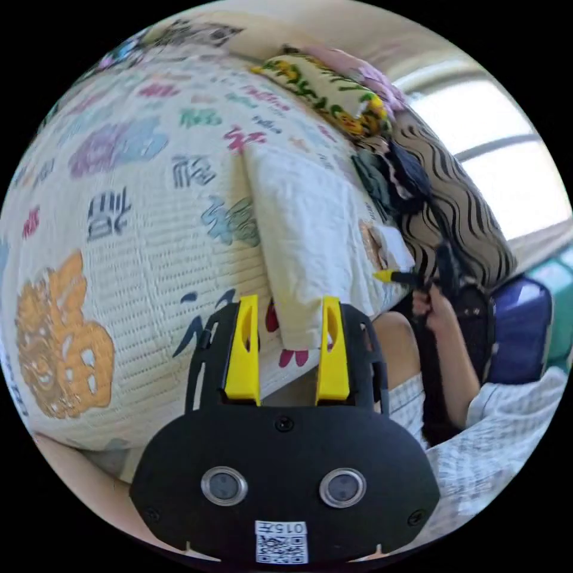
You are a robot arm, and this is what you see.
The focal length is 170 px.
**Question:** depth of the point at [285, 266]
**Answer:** 10.0in

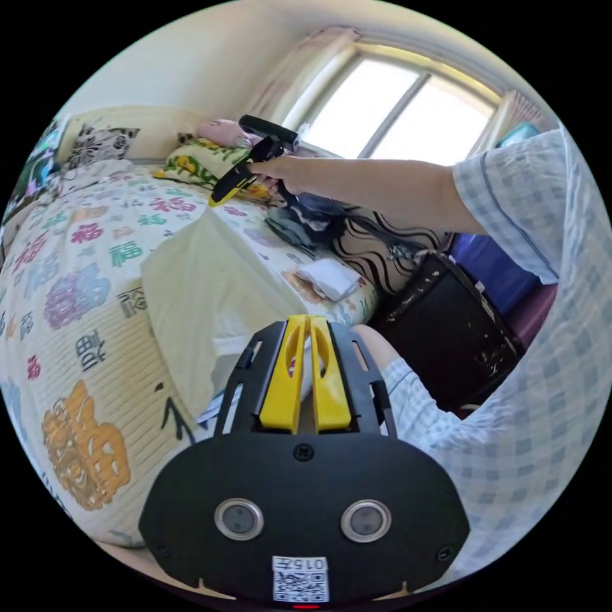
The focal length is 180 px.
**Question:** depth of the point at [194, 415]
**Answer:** 9.5in

